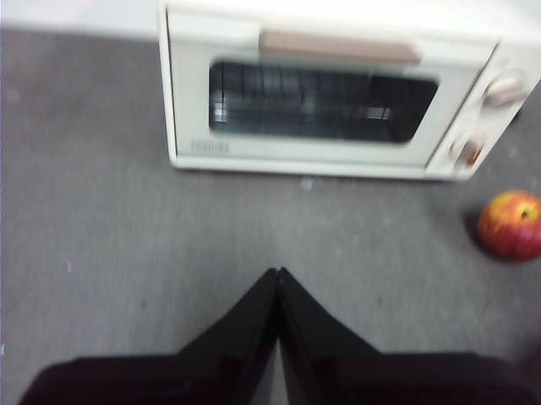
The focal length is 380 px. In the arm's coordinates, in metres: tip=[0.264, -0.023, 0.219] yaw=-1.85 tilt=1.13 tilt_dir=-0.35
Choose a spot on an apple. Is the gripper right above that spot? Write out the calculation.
Apple: pixel (509, 224)
Going straight down, the gripper lands: below the picture
Gap right in the picture ≈ 0.264 m
Gap up in the picture ≈ 0.193 m
Picture right, in the arm's axes = (cos(yaw), sin(yaw)) = (cos(-1.85), sin(-1.85)) = (-0.276, -0.961)
Picture up, in the arm's axes = (-sin(yaw), cos(yaw)) = (0.961, -0.276)
Move = gap right × picture right + gap up × picture up = 0.264 × (-0.276, -0.961) + 0.193 × (0.961, -0.276) = (0.113, -0.307) m
Goal = tip + move = (0.264, -0.023) + (0.113, -0.307) = (0.377, -0.330) m
Distance to move = √(0.113² + (-0.307)²) = 0.327 m
Lined up (within 0.02 m)? 0.327 ≥ 0.02, so no
